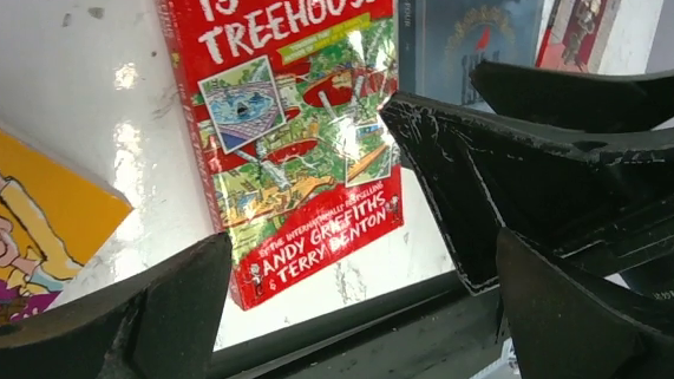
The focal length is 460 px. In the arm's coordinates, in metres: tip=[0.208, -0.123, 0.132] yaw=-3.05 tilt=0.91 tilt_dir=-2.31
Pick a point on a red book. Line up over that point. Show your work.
Red book: at (289, 98)
Where the gripper would land: (207, 170)
Error right in the picture ≈ 0.047 m
Error up in the picture ≈ 0.031 m
Picture right, in the arm's axes = (cos(yaw), sin(yaw)) = (cos(-3.05), sin(-3.05)) = (-0.996, -0.091)
Picture up, in the arm's axes = (-sin(yaw), cos(yaw)) = (0.091, -0.996)
Move = error right × picture right + error up × picture up = 0.047 × (-0.996, -0.091) + 0.031 × (0.091, -0.996) = (-0.044, -0.035) m
Target = tip + move = (0.208, -0.123) + (-0.044, -0.035) = (0.164, -0.158) m
Length of the move = √((-0.044)² + (-0.035)²) = 0.056 m
Already lined up (within 0.02 m)? 0.056 ≥ 0.02, so no
